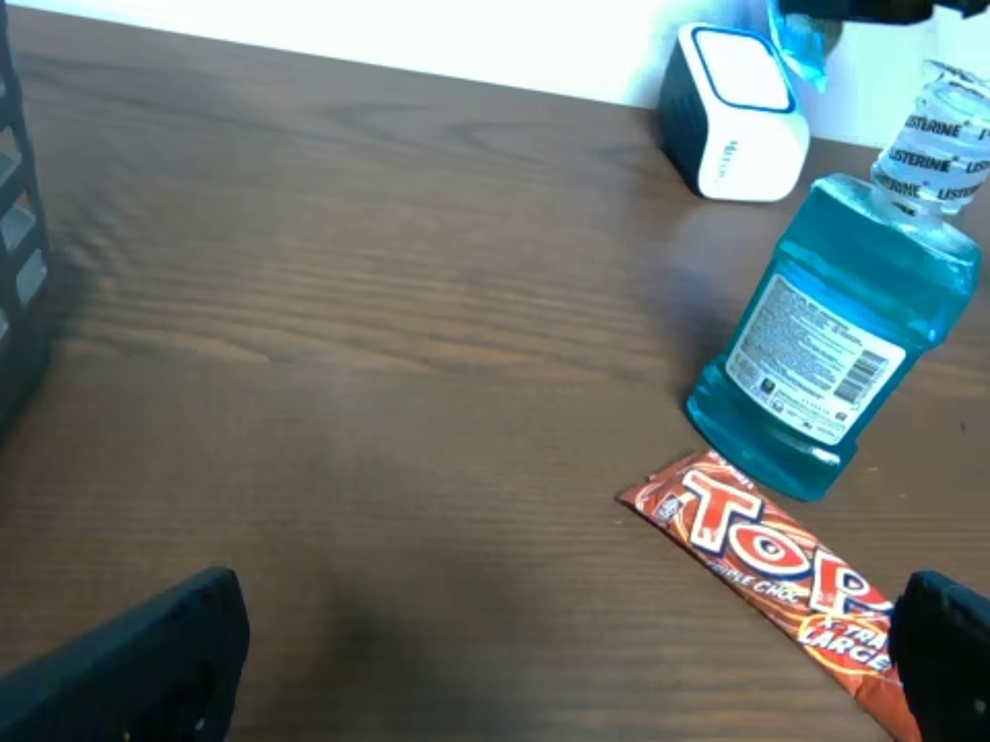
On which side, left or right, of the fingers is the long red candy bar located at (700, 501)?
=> Right.
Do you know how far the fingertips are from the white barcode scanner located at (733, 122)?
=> About 44.1 cm.
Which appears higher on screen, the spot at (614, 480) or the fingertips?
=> The spot at (614, 480).
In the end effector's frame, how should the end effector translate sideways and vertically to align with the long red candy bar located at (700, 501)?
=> Right: 5.7 cm, down: 10.1 cm.
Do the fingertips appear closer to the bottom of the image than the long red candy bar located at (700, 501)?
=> Yes.
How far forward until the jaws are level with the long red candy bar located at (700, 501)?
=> About 16.0 cm.
